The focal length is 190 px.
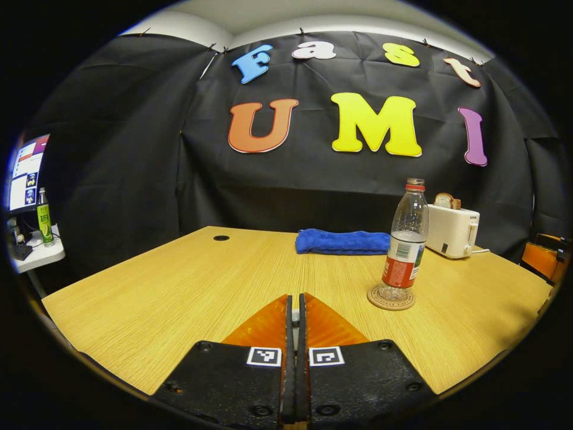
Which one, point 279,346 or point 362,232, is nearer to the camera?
point 279,346

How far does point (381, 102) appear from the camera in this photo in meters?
0.548

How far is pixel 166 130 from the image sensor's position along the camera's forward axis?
690 millimetres

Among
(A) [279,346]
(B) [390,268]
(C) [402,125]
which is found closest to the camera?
(A) [279,346]

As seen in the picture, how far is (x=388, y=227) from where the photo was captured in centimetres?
59.8

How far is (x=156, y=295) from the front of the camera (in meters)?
0.225

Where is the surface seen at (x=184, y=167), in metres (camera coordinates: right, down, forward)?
(-0.492, -0.256, 0.783)

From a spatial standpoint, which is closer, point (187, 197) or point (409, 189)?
point (409, 189)

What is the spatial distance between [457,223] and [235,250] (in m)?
0.620

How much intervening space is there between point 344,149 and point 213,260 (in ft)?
1.879

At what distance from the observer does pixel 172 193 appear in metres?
0.763

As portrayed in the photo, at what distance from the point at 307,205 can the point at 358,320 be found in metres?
0.493

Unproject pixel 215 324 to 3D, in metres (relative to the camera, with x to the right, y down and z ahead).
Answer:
(-0.094, 0.158, 0.192)

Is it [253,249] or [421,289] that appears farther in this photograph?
[253,249]

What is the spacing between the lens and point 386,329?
0.178 meters

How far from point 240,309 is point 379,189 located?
0.578 m

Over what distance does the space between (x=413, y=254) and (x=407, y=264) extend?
2.0cm

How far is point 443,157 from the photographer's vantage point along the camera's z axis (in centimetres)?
50.0

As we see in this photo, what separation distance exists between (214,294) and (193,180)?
2.327ft

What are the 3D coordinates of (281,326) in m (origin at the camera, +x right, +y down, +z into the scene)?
(-0.004, 0.079, 0.099)

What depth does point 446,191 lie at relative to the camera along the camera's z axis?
0.515 meters

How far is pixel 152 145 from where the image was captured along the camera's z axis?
0.640m

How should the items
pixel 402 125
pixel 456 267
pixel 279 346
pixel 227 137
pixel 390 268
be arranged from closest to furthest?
pixel 279 346 → pixel 390 268 → pixel 456 267 → pixel 402 125 → pixel 227 137
